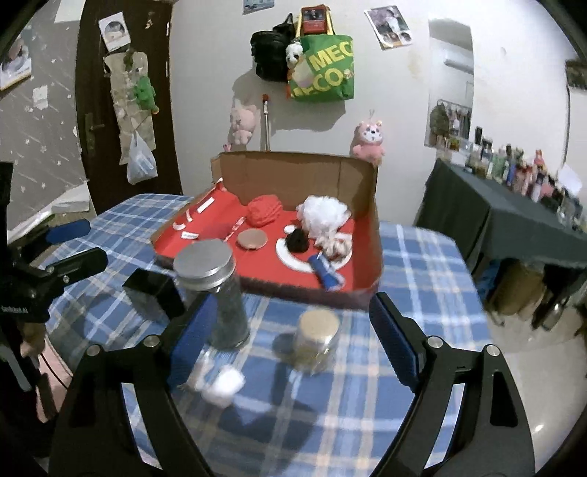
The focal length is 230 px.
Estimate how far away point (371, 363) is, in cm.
21.8
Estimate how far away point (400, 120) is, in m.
1.054
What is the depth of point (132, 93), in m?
0.945
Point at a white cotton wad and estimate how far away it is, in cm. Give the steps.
Pixel: (321, 216)
Endpoints: (307, 198), (336, 230)
Apparent size = sqrt((336 - 307)^2 + (230 - 198)^2) = 43 px
Actual size: about 8.3 cm
Distance from the camera = focal length * actual size / apparent size = 230 * 8.3 / 43 = 44.4 cm
